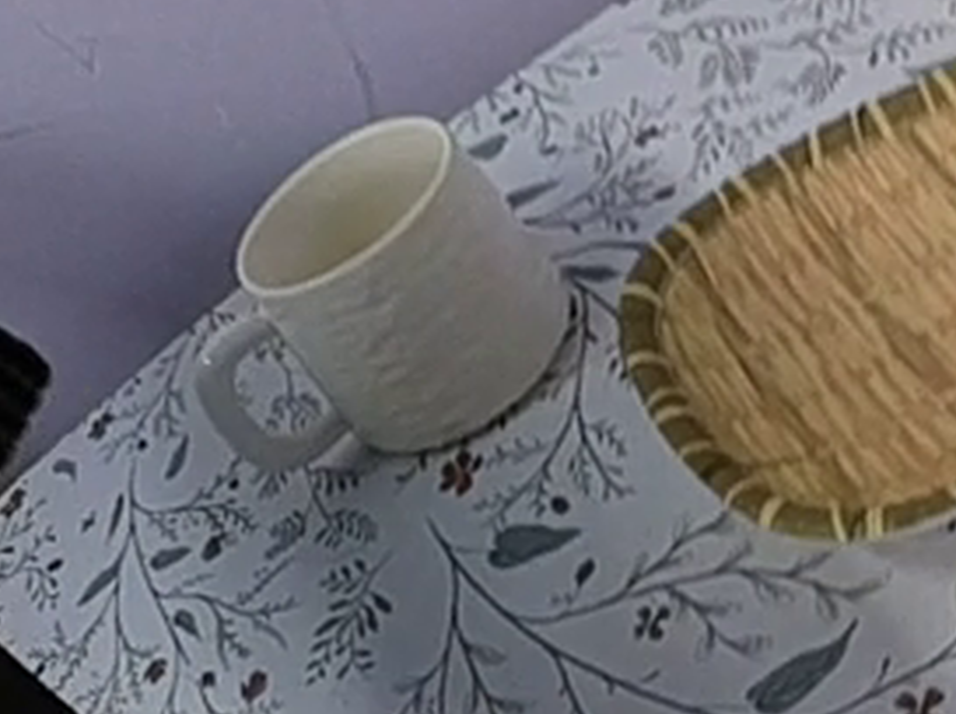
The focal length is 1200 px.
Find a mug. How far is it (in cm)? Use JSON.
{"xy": [390, 264], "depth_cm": 37.5}
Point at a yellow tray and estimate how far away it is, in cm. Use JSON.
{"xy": [919, 299], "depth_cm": 36.3}
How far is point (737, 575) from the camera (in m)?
0.341
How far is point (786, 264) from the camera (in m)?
0.386
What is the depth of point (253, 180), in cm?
62.3
